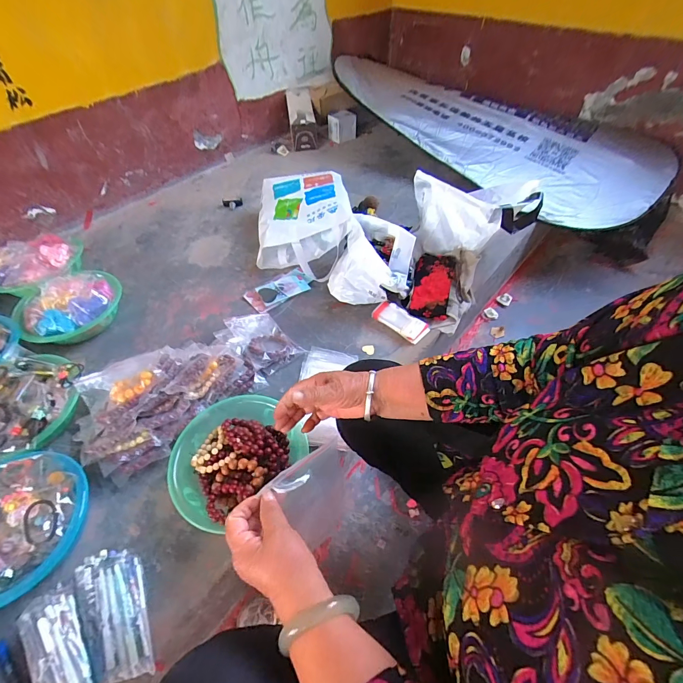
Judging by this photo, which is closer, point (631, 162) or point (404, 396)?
point (404, 396)

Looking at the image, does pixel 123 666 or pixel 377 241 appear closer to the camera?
pixel 123 666

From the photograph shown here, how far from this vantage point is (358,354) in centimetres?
83.8

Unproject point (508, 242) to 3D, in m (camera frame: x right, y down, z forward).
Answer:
(0.516, -0.306, 1.073)

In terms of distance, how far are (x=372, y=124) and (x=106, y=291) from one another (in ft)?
4.399

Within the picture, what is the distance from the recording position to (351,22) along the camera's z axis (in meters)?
1.691

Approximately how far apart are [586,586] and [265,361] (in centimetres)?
67.5

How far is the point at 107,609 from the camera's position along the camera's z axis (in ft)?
1.635

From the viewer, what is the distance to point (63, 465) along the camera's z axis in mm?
604

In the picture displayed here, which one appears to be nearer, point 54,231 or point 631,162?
point 54,231

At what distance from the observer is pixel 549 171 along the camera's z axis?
50.46 inches

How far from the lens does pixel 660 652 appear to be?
0.143 meters

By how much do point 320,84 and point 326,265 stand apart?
1.071m

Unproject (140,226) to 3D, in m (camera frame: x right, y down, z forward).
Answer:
(-0.694, -0.396, 1.201)

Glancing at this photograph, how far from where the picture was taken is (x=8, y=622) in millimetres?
527

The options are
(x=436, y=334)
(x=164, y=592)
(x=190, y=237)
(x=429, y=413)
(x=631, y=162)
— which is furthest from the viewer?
(x=631, y=162)

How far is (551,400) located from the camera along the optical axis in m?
0.289

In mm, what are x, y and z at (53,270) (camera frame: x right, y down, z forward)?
(-763, -189, 923)

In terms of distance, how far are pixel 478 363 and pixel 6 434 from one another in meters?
0.821

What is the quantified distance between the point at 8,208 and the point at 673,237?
2.648m

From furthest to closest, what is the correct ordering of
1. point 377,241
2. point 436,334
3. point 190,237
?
point 190,237, point 377,241, point 436,334

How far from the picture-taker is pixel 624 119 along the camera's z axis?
1443 mm

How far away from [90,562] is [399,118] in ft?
5.273
